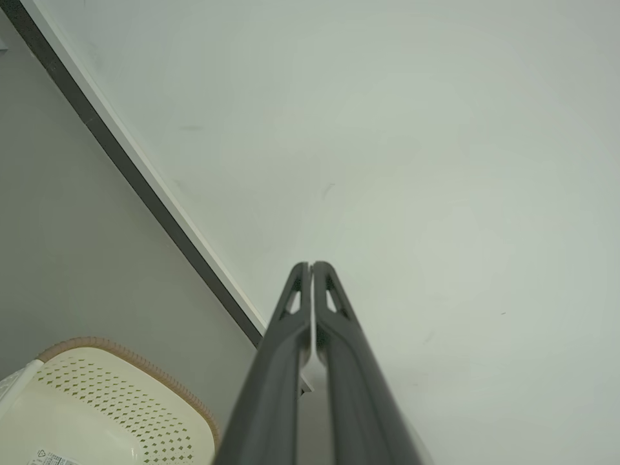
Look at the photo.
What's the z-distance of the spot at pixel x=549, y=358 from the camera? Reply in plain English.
Looking through the camera, the spot at pixel x=549, y=358 is about 71.4 cm away.
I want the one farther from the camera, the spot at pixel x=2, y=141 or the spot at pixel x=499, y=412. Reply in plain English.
Depth comparison of the spot at pixel x=2, y=141 and the spot at pixel x=499, y=412: the farther is the spot at pixel x=499, y=412.
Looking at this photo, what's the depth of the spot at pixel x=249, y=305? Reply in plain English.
Along the camera's viewing axis, the spot at pixel x=249, y=305 is 76.9 cm out.
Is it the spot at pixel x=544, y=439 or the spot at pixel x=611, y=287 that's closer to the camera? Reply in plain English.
The spot at pixel x=544, y=439 and the spot at pixel x=611, y=287 differ in depth, and the closer of them is the spot at pixel x=611, y=287.
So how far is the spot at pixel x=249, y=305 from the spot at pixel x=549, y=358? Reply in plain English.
The distance separating the spot at pixel x=249, y=305 and the spot at pixel x=549, y=358 is roughly 72.0 cm.
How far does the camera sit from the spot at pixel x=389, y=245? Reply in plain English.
The spot at pixel x=389, y=245 has a depth from the camera of 63.6 cm.
